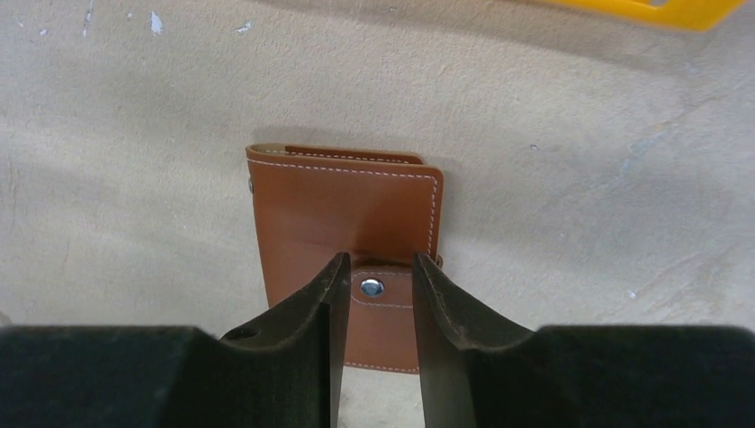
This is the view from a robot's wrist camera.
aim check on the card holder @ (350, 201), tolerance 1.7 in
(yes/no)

Yes.

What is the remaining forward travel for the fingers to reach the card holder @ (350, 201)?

Something like 16 mm.

